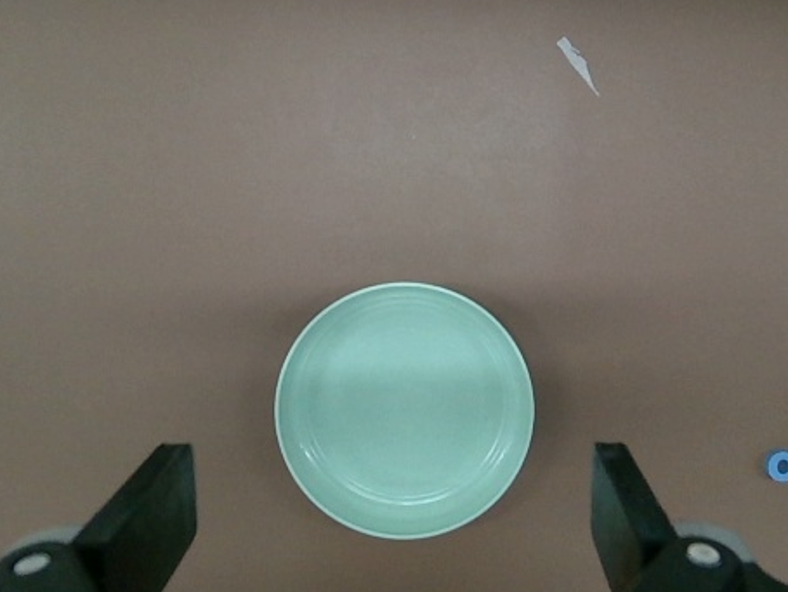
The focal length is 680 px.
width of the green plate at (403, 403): 20 centimetres
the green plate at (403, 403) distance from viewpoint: 54 centimetres
